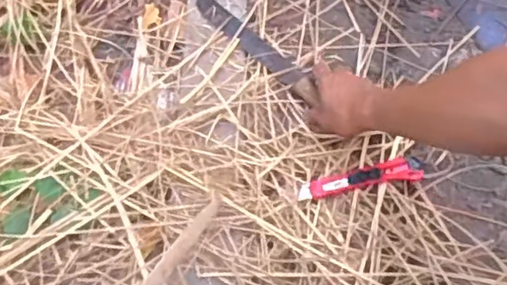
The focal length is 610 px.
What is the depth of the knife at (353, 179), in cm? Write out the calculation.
Edge pixels: (298, 191), (422, 167)
Actual size across the view ≈ 16.1 cm
Size in pixels = √((422 − 298)² + (191 − 167)²) = 126 px
Depth = focal length × actual size / size in pixels = 610 × 16.1 / 126 = 77.9 cm
